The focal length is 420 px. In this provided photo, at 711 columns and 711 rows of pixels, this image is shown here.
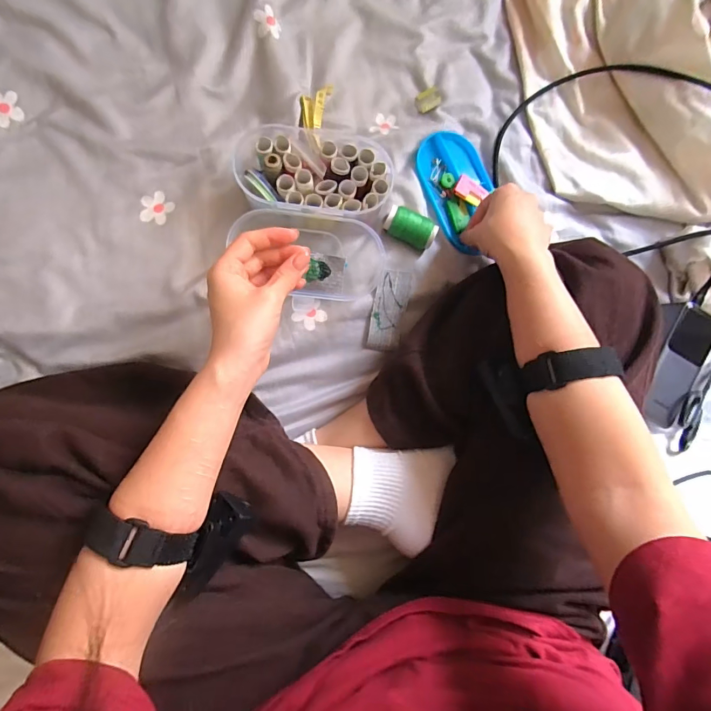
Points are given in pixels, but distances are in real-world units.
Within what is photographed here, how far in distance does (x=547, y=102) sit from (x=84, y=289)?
53.8 centimetres

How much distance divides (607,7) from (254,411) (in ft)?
1.885

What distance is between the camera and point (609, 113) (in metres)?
0.466

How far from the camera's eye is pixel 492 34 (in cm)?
48.3

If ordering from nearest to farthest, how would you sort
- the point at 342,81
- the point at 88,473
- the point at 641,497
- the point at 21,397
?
the point at 641,497
the point at 88,473
the point at 21,397
the point at 342,81

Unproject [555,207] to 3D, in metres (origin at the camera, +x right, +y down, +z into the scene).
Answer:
(0.227, -0.168, 0.474)

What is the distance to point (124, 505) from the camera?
0.867 feet

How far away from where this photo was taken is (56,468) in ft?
0.928

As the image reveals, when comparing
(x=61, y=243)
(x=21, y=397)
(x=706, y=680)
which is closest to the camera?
(x=706, y=680)

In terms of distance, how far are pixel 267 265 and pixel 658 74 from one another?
1.504 ft

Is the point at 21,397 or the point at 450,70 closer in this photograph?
the point at 21,397

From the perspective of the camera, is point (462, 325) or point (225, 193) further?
point (225, 193)

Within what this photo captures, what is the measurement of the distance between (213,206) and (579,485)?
41.3cm

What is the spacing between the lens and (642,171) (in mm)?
456

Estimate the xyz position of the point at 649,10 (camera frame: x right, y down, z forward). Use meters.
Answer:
(0.300, -0.353, 0.427)

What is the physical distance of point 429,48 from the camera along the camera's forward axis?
0.478 m

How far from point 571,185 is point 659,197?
9.2 centimetres

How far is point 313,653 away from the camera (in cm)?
33.6

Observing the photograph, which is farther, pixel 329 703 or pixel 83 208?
pixel 83 208

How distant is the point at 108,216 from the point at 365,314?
0.275 metres

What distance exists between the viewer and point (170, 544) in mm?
271

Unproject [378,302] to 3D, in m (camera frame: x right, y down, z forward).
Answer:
(0.025, -0.055, 0.437)

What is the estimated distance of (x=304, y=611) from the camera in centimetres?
35.5
